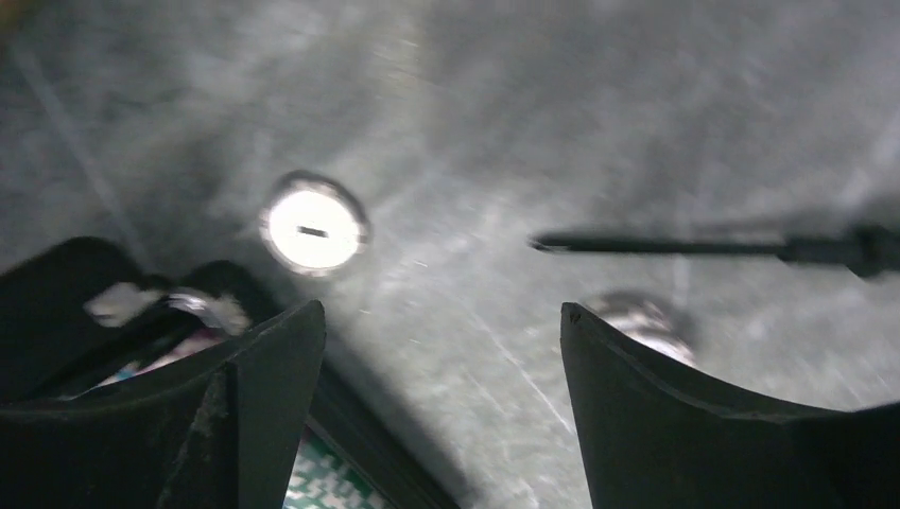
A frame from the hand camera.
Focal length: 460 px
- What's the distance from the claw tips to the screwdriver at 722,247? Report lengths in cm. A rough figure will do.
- 10 centimeters.
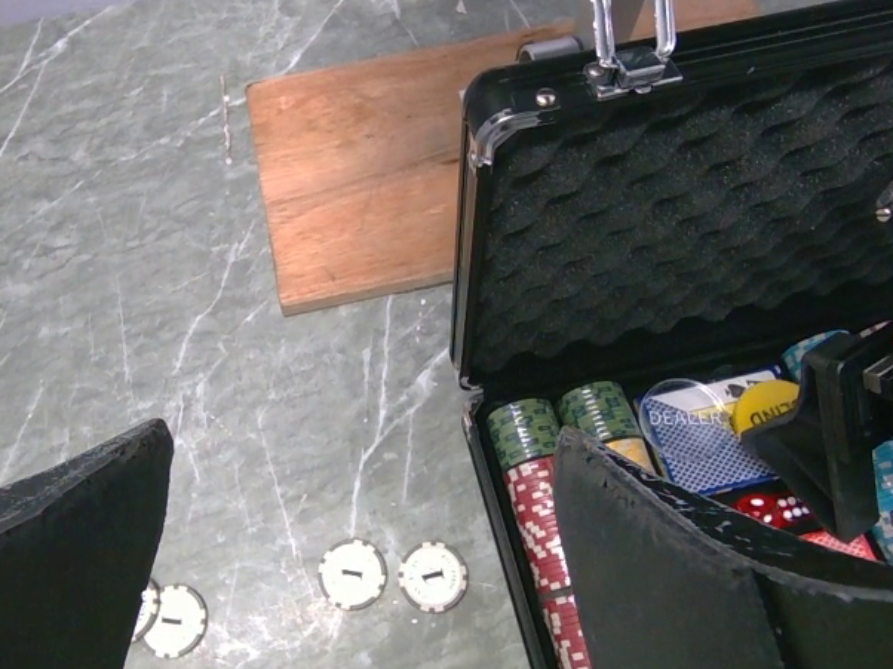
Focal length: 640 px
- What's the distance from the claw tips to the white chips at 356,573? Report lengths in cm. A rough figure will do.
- 25 centimeters.
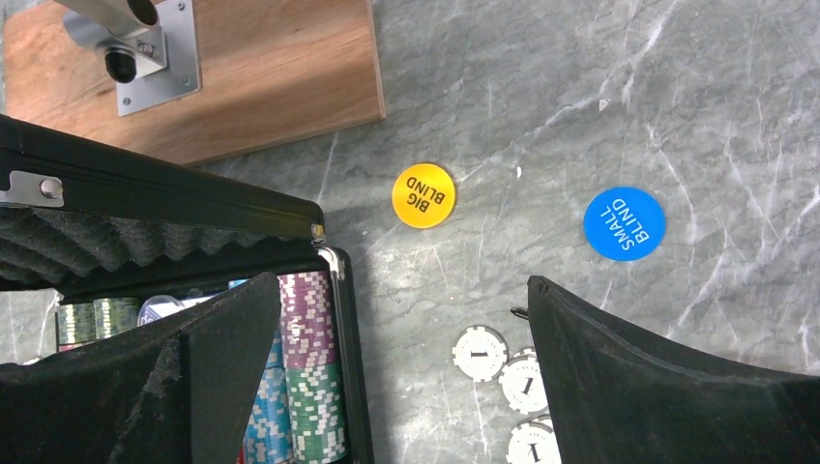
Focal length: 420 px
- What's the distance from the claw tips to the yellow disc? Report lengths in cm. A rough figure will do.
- 18 centimeters.
